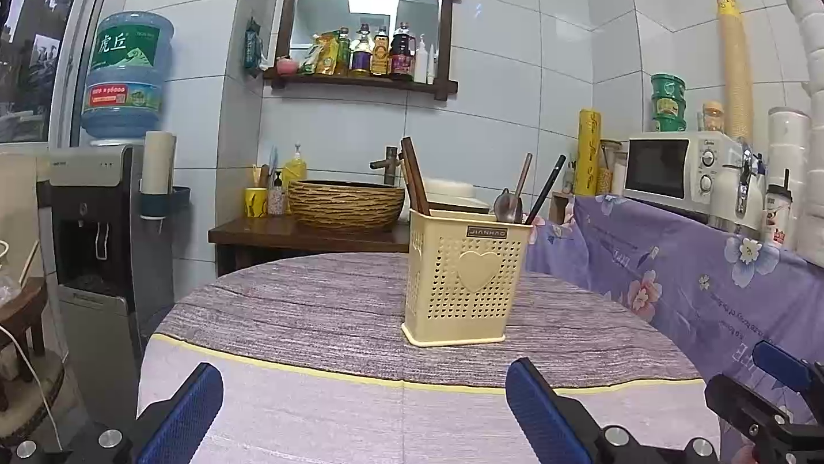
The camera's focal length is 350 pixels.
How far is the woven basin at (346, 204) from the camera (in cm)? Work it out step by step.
Physical size ≈ 13.8 cm
Edge pixels: (342, 229), (346, 183)
Size in pixels = √((346 - 342)² + (229 - 183)²) = 46 px
Depth = focal length · physical size / size in pixels = 350 · 13.8 / 46 = 105.0 cm
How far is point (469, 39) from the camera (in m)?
1.251
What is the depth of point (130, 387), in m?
0.871
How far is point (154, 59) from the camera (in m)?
0.766
